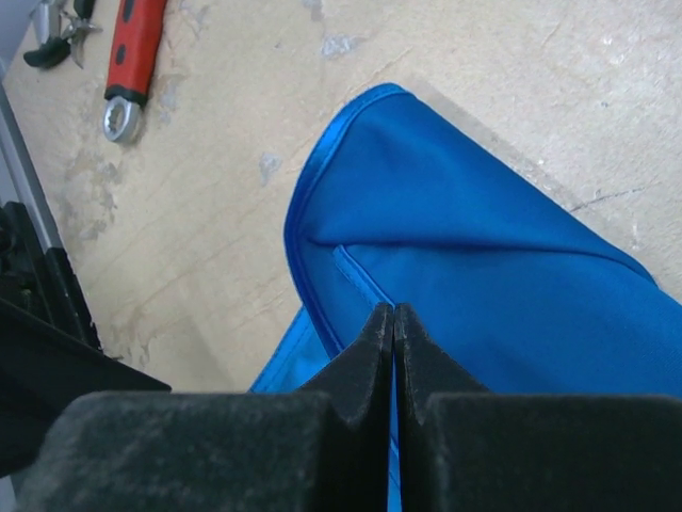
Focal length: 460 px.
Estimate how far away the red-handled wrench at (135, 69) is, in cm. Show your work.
Real span ≈ 3.0 cm
Edge pixels: (109, 65), (153, 73)
Apparent span = sqrt((153 - 109)^2 + (73 - 65)^2) = 45 px
Distance from the camera = focal length * real span / apparent span = 460 * 3.0 / 45 = 30.7 cm
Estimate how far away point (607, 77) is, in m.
0.16
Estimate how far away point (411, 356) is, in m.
0.10
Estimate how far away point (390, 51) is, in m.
0.21
